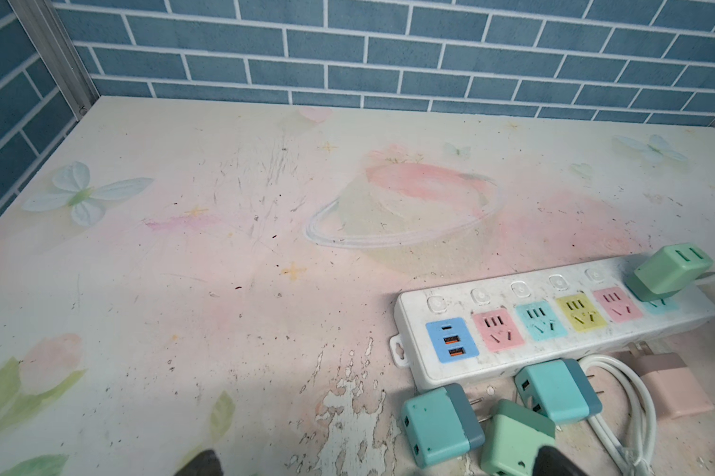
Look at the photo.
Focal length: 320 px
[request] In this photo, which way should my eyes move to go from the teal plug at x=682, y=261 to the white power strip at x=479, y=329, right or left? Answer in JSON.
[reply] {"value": "left"}
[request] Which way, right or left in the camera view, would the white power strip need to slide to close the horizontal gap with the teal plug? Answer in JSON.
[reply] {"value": "right"}
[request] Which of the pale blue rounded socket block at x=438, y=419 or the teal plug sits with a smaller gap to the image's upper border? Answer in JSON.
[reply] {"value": "the teal plug"}
